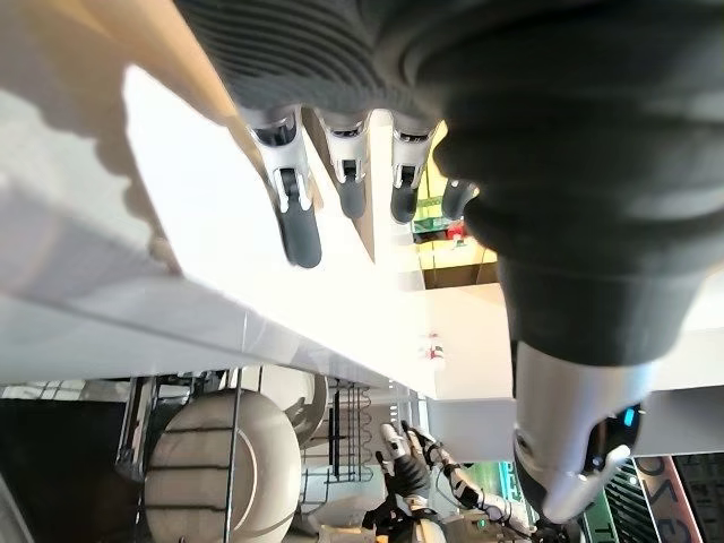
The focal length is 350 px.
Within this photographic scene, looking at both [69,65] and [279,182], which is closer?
[69,65]

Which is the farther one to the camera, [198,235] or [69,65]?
[198,235]

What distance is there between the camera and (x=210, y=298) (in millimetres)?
110

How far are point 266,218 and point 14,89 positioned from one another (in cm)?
7.1

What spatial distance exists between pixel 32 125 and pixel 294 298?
3.92 inches

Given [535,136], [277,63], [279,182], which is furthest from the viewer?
[279,182]

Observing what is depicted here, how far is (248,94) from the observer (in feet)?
0.279

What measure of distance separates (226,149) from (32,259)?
0.186ft

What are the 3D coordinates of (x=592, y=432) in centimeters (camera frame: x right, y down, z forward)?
(5.8, 3.7, 9.3)

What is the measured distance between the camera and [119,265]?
0.287ft

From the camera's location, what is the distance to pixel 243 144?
0.385 ft

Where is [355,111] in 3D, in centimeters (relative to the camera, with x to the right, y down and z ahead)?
(-0.4, -4.7, 9.4)

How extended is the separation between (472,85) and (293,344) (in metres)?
0.149

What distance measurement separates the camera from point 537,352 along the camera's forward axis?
0.265ft

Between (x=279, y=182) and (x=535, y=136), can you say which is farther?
(x=279, y=182)

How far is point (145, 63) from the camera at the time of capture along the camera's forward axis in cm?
8.4

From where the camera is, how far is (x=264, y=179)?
0.410ft

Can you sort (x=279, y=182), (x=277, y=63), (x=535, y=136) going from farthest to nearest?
(x=279, y=182), (x=277, y=63), (x=535, y=136)

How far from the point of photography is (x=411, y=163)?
14.9 centimetres

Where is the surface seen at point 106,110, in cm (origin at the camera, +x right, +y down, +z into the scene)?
(-5.6, -3.8, 7.5)

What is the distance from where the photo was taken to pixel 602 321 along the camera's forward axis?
63 mm

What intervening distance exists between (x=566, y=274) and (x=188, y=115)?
100mm

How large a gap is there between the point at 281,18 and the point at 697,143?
0.067 m
